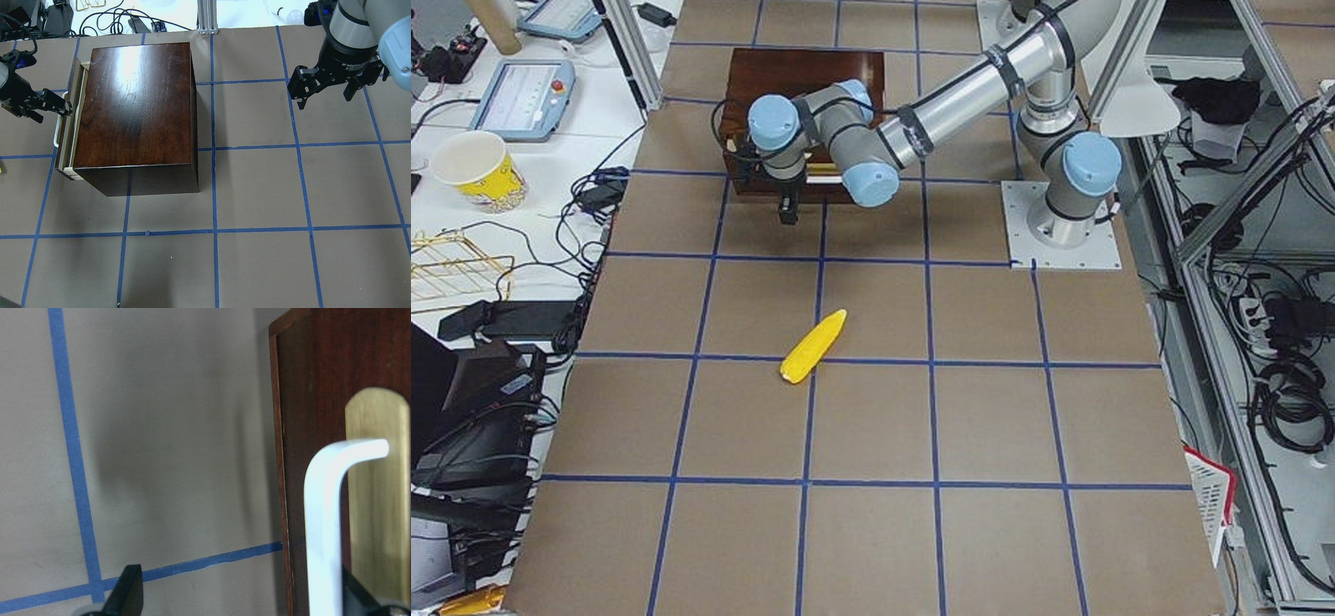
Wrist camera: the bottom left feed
Should the hand be moved left or right to match up with the handle at pixel (327, 520)? -> right
Need the vertical delta between the gripper's pointing axis and the handle at pixel (327, 520) in end-effector coordinates. Use centimeters. -> up 3 cm
